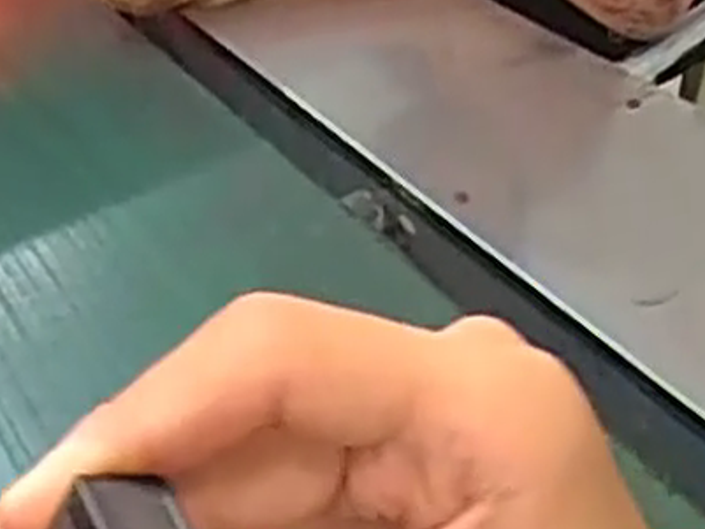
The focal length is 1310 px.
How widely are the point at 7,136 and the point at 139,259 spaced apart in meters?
0.258

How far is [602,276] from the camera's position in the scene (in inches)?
29.16

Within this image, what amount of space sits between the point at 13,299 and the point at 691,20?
770mm

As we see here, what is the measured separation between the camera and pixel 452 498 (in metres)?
0.209

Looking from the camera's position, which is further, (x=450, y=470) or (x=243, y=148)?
(x=243, y=148)

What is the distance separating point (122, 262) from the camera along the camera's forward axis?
0.850m

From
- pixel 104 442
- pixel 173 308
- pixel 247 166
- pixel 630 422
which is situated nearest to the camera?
pixel 104 442

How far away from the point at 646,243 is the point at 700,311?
60mm

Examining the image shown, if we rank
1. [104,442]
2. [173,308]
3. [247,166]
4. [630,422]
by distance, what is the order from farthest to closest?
[247,166] → [173,308] → [630,422] → [104,442]

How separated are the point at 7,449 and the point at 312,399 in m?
0.576

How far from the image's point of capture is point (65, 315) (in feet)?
2.687

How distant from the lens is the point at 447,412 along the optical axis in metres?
0.204

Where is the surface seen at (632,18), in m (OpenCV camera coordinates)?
(0.269, -0.237, 1.254)

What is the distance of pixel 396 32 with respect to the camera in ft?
3.770

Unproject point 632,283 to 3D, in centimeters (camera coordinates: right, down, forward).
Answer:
(15.6, 1.1, 73.5)

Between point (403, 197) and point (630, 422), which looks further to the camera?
point (403, 197)

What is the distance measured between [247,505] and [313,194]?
0.688 meters

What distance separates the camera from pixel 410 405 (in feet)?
0.665

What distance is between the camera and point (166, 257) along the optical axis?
0.856 metres

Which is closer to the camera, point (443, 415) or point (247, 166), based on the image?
point (443, 415)

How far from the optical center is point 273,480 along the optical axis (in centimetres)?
21.1

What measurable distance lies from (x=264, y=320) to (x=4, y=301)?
0.677 meters

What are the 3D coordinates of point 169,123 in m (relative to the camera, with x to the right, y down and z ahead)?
(-0.142, -0.109, 1.014)
